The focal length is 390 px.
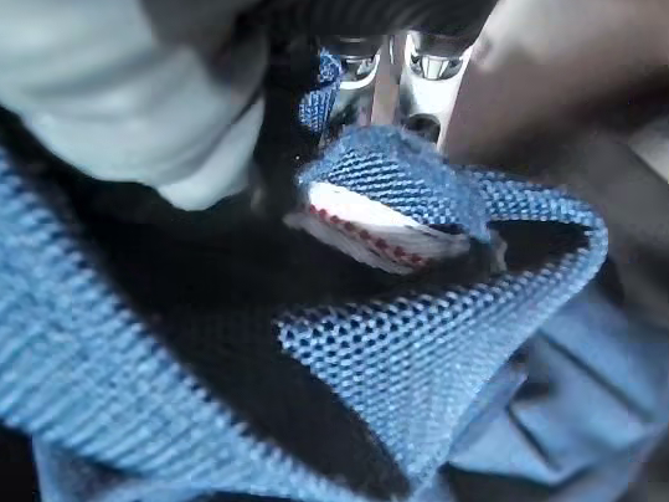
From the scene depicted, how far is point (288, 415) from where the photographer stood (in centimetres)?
6.0

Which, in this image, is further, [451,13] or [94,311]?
[451,13]

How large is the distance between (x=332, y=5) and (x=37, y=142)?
5.0cm

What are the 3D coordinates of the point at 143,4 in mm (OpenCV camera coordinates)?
(-21, -28, 43)

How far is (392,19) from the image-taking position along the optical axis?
72 mm

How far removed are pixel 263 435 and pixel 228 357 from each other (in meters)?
0.01

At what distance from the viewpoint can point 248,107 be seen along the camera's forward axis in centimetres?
6.6

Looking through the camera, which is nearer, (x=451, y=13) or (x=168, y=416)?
(x=168, y=416)

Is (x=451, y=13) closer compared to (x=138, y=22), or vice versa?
(x=138, y=22)

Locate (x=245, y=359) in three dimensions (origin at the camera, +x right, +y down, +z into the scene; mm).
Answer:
(-14, 17, 61)

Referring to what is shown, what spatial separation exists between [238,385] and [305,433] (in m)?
0.01

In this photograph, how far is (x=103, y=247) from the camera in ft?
0.22

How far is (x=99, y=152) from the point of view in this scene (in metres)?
0.05

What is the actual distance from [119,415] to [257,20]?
0.06m

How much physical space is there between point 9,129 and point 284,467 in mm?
60

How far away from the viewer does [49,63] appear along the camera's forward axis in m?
0.04

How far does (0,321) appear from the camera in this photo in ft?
0.16

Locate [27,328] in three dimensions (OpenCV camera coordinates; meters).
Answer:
(-0.041, 0.010, 0.049)

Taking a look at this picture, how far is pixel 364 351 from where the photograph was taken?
0.213 feet

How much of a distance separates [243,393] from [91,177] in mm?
42

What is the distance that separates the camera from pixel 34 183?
47mm
